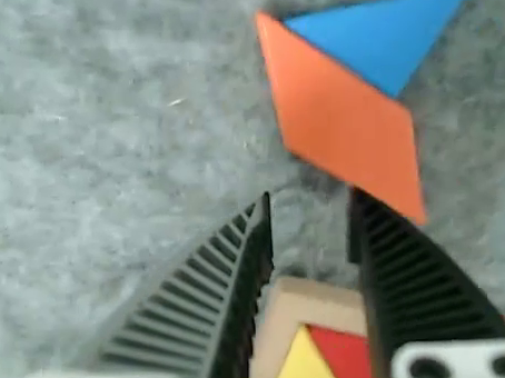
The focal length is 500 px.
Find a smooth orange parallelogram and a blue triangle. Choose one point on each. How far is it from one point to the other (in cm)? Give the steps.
Smooth orange parallelogram: pixel (338, 122), depth ≈ 13.7 cm
Blue triangle: pixel (379, 39), depth ≈ 13.4 cm
Difference in the image plane ≈ 2.5 cm
Depth difference = 13.7 - 13.4 = 0.3 cm
Distance = √(difference in the image plane² + depth difference²) = √(2.5² + 0.3²) = 2.5 cm
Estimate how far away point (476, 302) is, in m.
0.09
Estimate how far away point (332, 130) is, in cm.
13.7
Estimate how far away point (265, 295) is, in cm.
15.5
